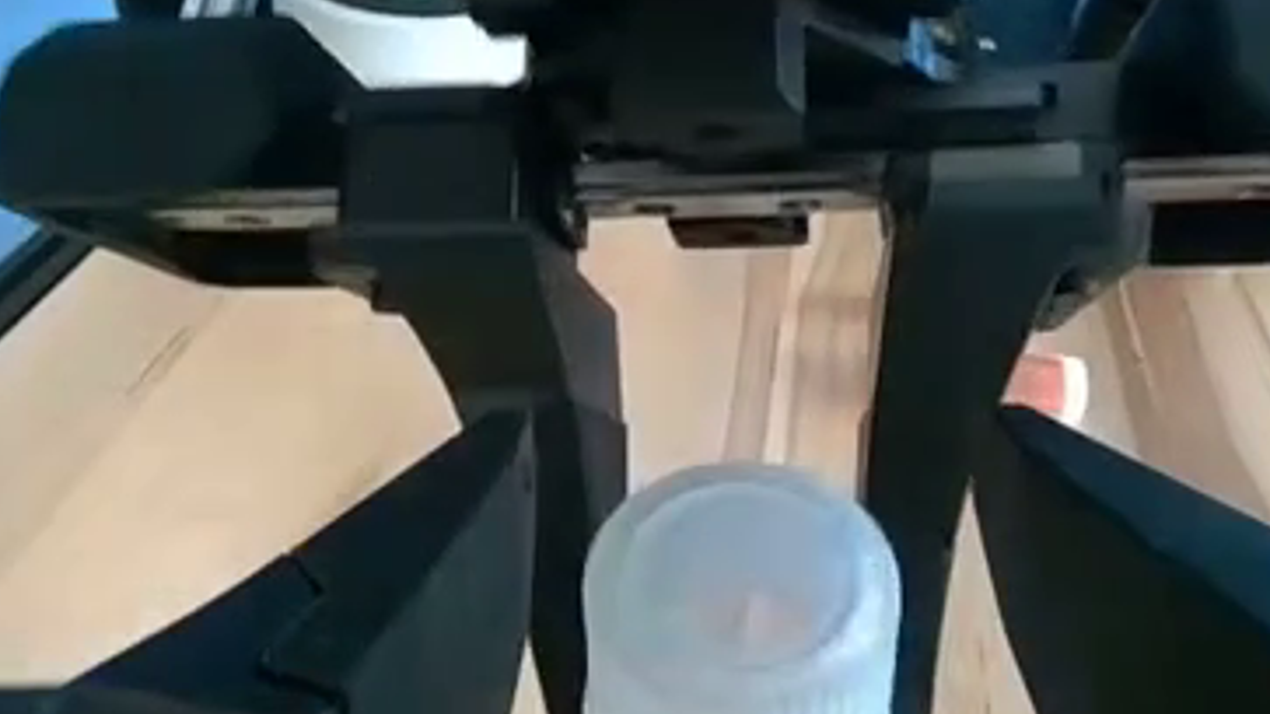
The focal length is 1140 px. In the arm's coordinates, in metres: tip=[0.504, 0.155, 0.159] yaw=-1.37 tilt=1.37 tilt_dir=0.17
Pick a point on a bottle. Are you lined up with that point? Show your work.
Bottle: at (739, 582)
Where the gripper would land if lowered straight down: (737, 597)
Error right in the image ≈ 0.000 m
Error up in the image ≈ 0.002 m
Image right, in the arm's axes = (cos(yaw), sin(yaw)) = (cos(-1.37), sin(-1.37)) = (0.199, -0.980)
Image up, in the arm's axes = (-sin(yaw), cos(yaw)) = (0.980, 0.199)
Move = error right · image right + error up · image up = 0.000 · (0.199, -0.980) + 0.002 · (0.980, 0.199) = (0.002, 0.000) m
Goal = tip + move = (0.504, 0.155) + (0.002, 0.000) = (0.506, 0.155) m
Length of the move = √(0.002² + 0.000²) = 0.002 m
Lined up (within 0.02 m)? 0.002 < 0.02, so yes
